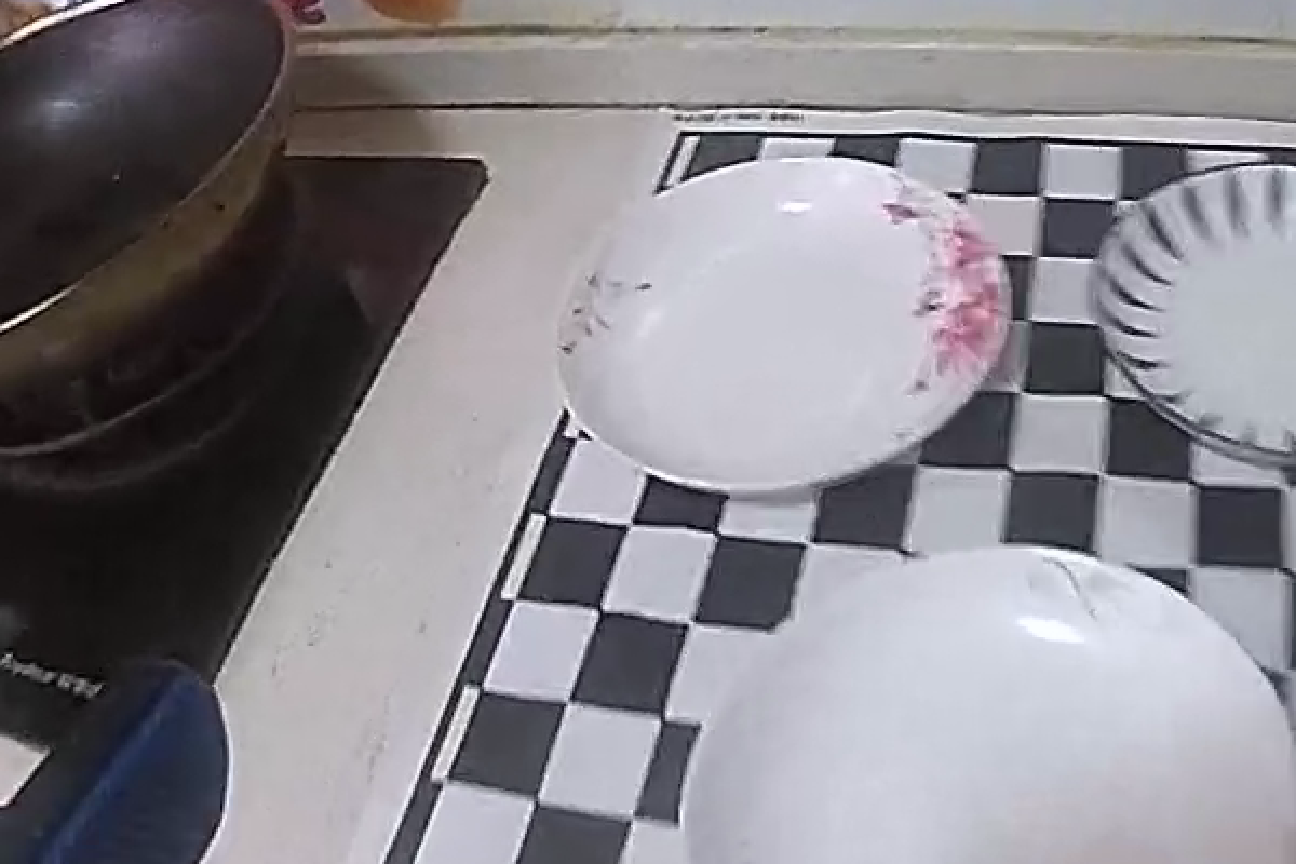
With pixel columns counted from the left edge, is the grey-striped plate at pixel (1292, 314)'s column minus the centre column positive or negative? positive
After a quarter turn to the right, which edge would the grey-striped plate at pixel (1292, 314) be closer to, the top or bottom? bottom
